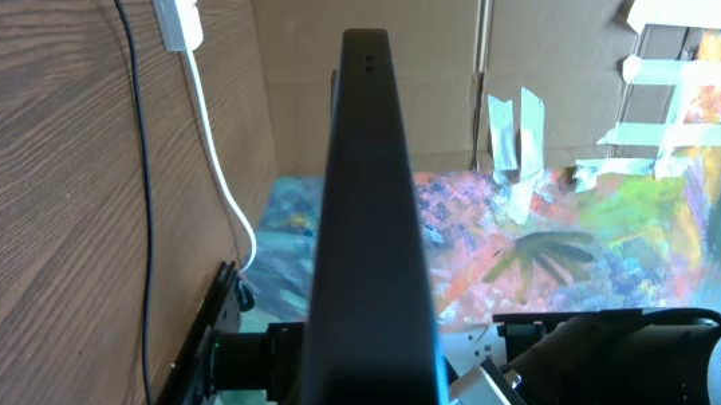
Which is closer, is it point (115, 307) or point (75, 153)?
point (75, 153)

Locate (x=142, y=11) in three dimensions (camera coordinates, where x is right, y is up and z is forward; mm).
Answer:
(-213, 186, 428)

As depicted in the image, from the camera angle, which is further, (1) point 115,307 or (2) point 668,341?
(1) point 115,307

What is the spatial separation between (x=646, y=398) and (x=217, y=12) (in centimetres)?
67.2

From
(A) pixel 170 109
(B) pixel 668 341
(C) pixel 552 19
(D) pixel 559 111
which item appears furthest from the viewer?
(D) pixel 559 111

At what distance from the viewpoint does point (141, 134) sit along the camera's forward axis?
1.360 feet

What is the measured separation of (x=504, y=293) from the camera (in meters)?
1.19

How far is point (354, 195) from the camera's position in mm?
75

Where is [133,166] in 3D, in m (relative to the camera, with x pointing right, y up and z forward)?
(-0.207, 0.032, 0.399)

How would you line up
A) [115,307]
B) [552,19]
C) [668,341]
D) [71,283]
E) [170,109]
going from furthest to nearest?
[552,19], [170,109], [115,307], [71,283], [668,341]

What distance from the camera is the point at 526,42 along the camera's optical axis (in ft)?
2.82

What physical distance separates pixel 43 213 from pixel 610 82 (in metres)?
0.99

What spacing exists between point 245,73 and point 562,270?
3.019 feet

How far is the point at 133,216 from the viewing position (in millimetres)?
395

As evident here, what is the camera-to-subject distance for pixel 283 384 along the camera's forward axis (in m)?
0.43

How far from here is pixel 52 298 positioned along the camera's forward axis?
0.29 meters

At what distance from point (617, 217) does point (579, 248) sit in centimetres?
11.7

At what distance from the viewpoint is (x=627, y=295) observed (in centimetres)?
118.6

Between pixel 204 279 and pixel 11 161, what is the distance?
304mm

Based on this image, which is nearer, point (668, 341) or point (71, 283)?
point (668, 341)

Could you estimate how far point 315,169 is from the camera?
3.310 ft

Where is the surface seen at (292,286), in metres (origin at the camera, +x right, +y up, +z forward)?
(-0.185, -0.230, 1.193)

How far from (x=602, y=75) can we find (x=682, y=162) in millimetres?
316
